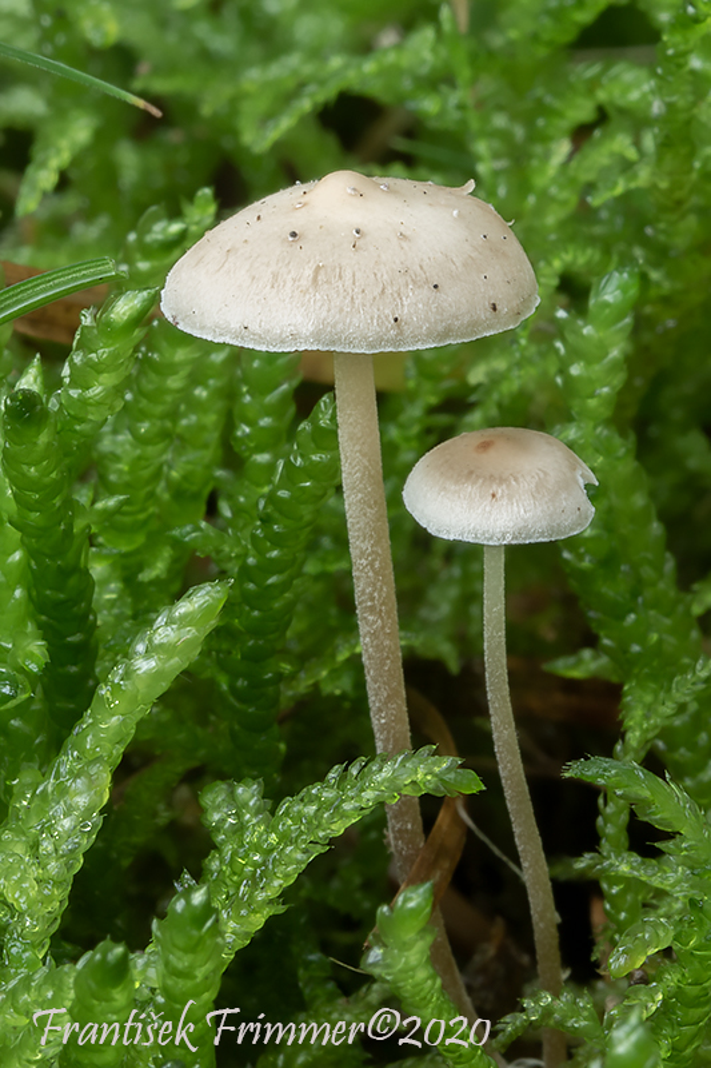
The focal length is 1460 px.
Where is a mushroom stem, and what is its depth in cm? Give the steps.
Location: (382, 620)
Edge pixels: (339, 353), (472, 1020)
Apparent size = √((472 - 339)² + (1020 - 353)²) = 680 px
Physical size ≈ 3.3 cm
Depth = focal length · physical size / apparent size = 1460 · 3.3 / 680 = 7.1 cm
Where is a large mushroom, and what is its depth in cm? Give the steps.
Location: (360, 310)
Edge pixels: (344, 171), (403, 876)
Apparent size = √((403 - 344)² + (876 - 171)²) = 707 px
Physical size ≈ 3.0 cm
Depth = focal length · physical size / apparent size = 1460 · 3.0 / 707 = 6.2 cm
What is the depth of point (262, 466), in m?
0.082
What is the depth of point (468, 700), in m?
0.094
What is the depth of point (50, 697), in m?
0.074
